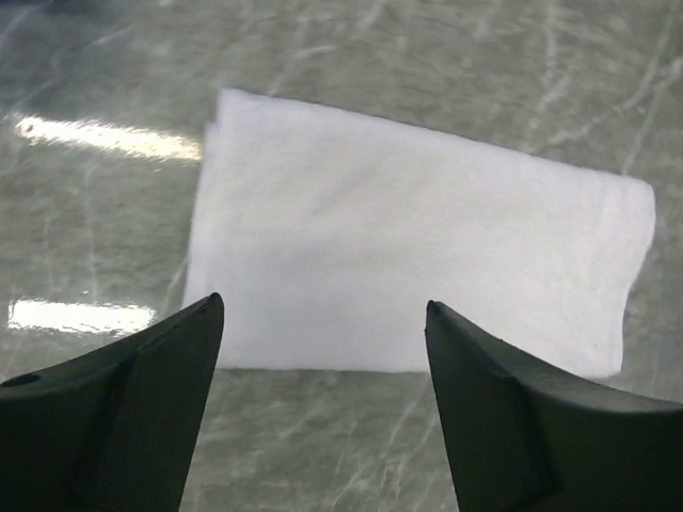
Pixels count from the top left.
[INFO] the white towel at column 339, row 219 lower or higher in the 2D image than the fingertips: higher
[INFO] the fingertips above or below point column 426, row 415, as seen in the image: above
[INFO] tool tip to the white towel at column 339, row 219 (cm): 13.9
